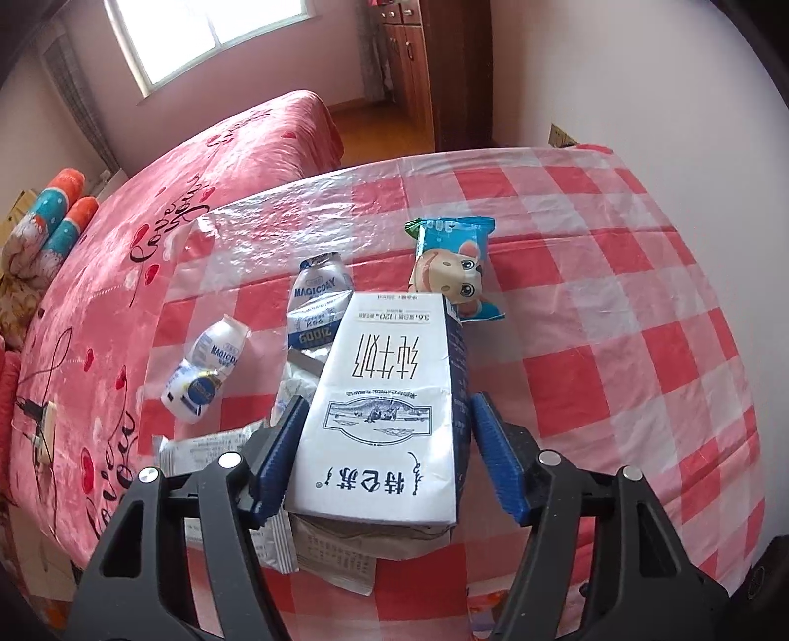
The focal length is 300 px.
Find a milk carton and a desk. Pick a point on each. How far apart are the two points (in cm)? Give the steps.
Milk carton: at (389, 419), depth ≈ 9.8 cm
Desk: at (616, 345), depth ≈ 18.0 cm
Difference in the image plane ≈ 17.1 cm
Depth difference = 18.0 − 9.8 = 8.2 cm
Straight-line distance = √(difference in the image plane² + depth difference²) = √(17.1² + 8.2²) = 19.0 cm
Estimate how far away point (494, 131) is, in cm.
122.2
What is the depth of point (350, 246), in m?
0.262
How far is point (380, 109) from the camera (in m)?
1.820
